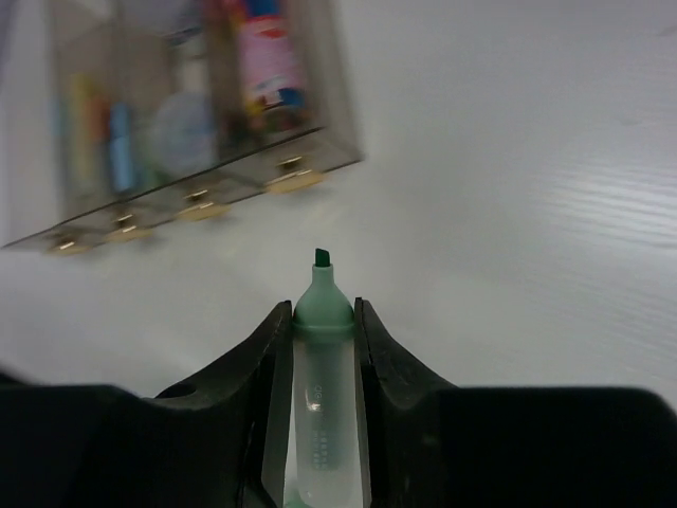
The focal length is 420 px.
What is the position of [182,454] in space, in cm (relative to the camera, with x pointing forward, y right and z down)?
(5.0, -1.9, 2.4)

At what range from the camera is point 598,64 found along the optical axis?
9.17 inches

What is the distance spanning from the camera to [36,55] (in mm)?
464

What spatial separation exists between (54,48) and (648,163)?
1.483ft

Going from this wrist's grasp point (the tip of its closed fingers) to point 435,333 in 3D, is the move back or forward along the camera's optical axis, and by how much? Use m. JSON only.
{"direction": "forward", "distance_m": 0.112}

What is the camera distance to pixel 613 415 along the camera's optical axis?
1.27 inches

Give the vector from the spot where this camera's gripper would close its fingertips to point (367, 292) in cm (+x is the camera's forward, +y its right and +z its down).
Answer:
(13.3, 2.3, 0.5)

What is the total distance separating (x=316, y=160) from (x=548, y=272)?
0.156 m

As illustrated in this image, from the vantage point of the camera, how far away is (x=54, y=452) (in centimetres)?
3.1

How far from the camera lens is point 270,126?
28.8 centimetres

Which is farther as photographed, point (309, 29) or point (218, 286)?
point (218, 286)

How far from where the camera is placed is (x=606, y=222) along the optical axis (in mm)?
227

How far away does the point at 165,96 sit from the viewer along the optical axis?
367mm

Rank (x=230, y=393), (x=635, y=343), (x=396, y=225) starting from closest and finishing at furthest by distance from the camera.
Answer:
(x=230, y=393), (x=635, y=343), (x=396, y=225)

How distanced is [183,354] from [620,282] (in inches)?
12.40

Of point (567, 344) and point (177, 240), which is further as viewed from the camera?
point (177, 240)

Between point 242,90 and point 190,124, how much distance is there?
4.7 centimetres

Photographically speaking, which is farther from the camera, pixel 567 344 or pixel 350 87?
pixel 350 87

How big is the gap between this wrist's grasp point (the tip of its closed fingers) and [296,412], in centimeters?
3.9

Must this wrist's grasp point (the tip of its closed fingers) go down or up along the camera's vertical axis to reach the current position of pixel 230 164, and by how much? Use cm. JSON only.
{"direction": "up", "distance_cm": 7.6}

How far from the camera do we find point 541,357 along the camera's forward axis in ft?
0.775

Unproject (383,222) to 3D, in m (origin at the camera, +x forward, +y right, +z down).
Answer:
(0.281, 0.029, -0.023)

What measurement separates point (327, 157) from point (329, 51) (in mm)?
86

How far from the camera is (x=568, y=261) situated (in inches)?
9.19

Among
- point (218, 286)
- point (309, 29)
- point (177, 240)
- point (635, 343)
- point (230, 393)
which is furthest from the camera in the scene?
point (177, 240)

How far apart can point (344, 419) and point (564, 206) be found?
0.175m

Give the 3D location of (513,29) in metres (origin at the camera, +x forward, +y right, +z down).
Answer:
(0.253, 0.106, -0.140)
